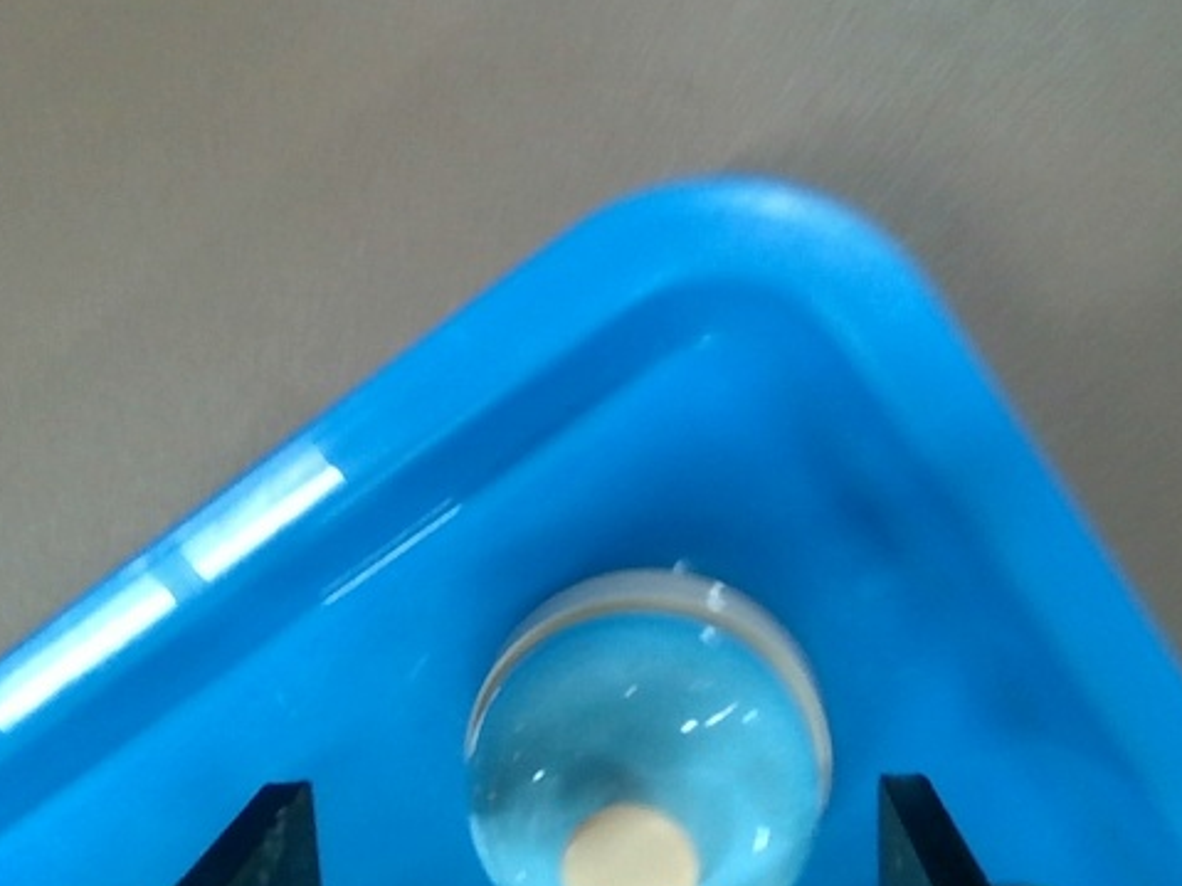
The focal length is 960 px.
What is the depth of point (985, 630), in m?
0.160
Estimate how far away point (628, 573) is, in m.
0.172
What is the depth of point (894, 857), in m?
0.138
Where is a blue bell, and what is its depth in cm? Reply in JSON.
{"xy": [647, 766], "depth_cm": 13.8}
